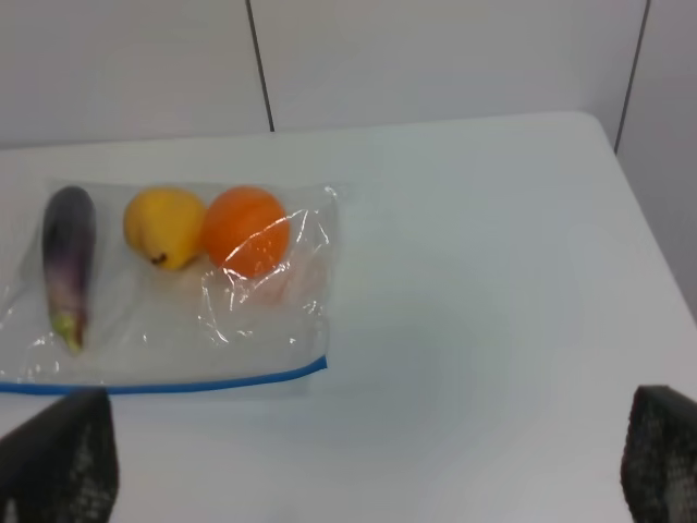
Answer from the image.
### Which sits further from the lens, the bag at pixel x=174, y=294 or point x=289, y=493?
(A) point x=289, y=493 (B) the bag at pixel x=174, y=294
B

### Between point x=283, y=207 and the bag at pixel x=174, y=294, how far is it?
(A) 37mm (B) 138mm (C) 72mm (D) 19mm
B

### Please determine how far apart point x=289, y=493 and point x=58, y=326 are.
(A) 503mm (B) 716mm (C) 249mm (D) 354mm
C

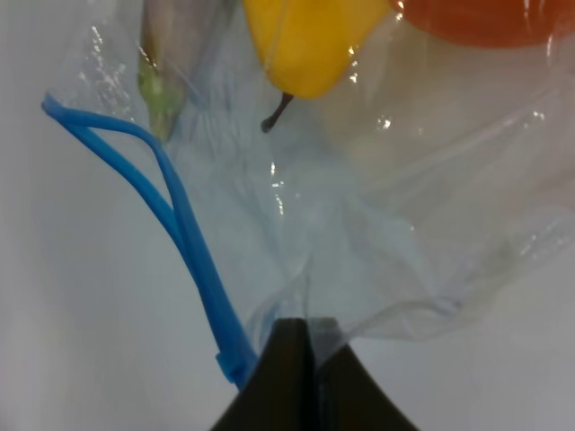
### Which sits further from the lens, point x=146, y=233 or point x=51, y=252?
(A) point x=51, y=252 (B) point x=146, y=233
A

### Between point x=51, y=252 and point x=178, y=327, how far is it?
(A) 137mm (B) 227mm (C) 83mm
A

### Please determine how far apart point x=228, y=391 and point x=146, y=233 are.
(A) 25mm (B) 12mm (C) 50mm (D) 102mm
D

